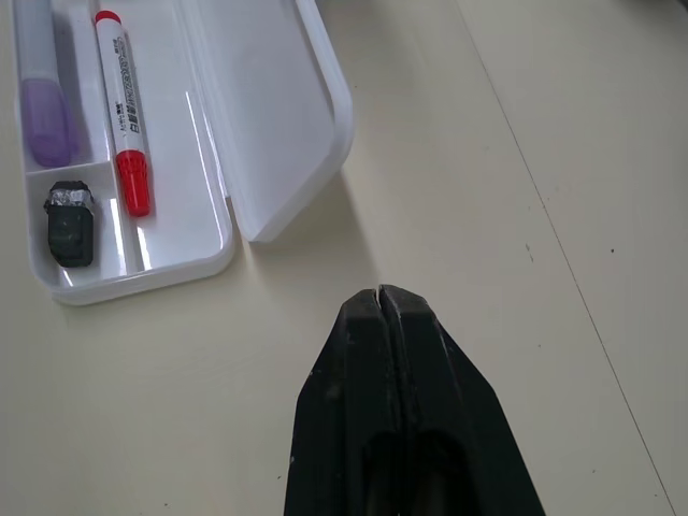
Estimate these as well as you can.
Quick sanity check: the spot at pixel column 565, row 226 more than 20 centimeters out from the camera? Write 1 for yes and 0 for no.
1

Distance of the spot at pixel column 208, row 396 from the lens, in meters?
Somewhere near 0.191 meters.

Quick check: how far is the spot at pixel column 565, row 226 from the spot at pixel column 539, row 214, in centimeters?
I'd say 2.0 centimeters.

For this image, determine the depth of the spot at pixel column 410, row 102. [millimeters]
About 278 millimeters from the camera.

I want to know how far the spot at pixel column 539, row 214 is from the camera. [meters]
0.268 meters or so.

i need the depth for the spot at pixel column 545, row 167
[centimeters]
It's 28.3 centimeters away.

